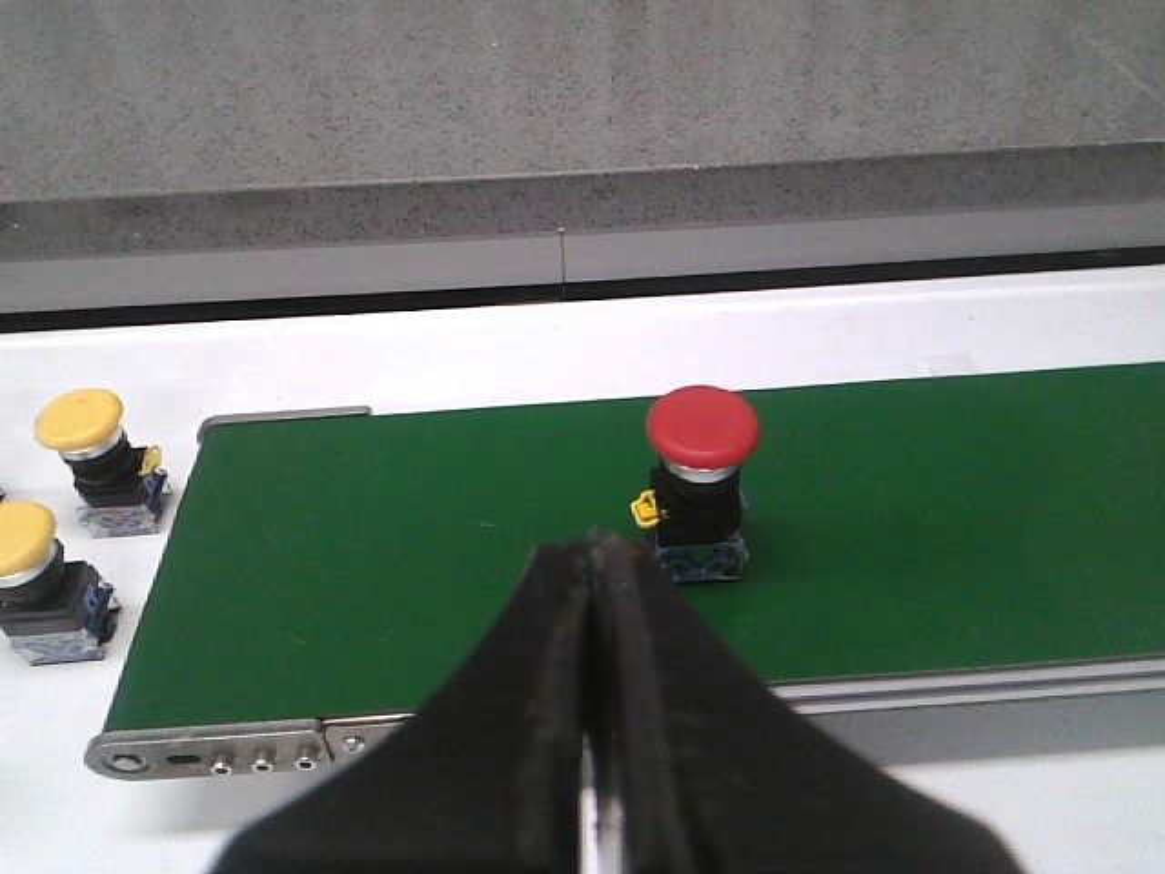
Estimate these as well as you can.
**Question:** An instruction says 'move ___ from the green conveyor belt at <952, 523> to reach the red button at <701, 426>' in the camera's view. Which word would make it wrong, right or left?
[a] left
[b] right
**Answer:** b

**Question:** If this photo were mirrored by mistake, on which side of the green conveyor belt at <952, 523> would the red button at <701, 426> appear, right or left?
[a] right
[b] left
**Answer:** a

